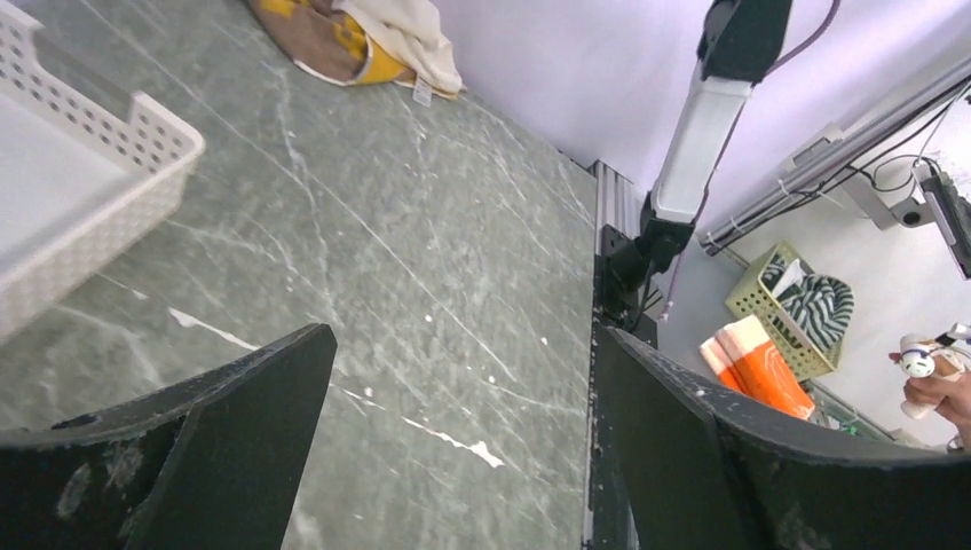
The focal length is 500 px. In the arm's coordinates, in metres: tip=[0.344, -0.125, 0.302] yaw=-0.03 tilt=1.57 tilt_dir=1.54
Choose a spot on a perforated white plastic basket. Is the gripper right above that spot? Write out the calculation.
Perforated white plastic basket: pixel (99, 151)
Spot straight below the gripper: (265, 526)
Offset right in the picture ≈ -0.219 m
Offset up in the picture ≈ 0.267 m
Picture right, in the arm's axes = (cos(yaw), sin(yaw)) = (cos(-0.03), sin(-0.03)) = (1.000, -0.030)
Picture up, in the arm's axes = (-sin(yaw), cos(yaw)) = (0.030, 1.000)
Move = offset right * picture right + offset up * picture up = -0.219 * (1.000, -0.030) + 0.267 * (0.030, 1.000) = (-0.211, 0.274) m
New position = tip + move = (0.344, -0.125) + (-0.211, 0.274) = (0.133, 0.149) m
Distance to move = sqrt((-0.211)^2 + 0.274^2) = 0.346 m
Lined up (within 0.02 m)? 0.346 >= 0.02, so no
